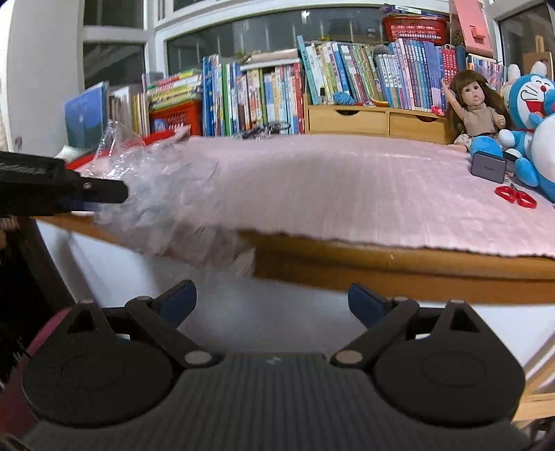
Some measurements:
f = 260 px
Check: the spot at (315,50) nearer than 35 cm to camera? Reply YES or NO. NO
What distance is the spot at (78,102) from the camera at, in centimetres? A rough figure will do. approximately 59 cm
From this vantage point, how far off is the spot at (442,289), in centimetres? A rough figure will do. approximately 20 cm
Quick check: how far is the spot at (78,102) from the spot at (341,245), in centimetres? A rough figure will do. approximately 88 cm
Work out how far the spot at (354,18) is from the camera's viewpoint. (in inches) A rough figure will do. approximately 30 in
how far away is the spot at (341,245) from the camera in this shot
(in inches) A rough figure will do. approximately 8 in
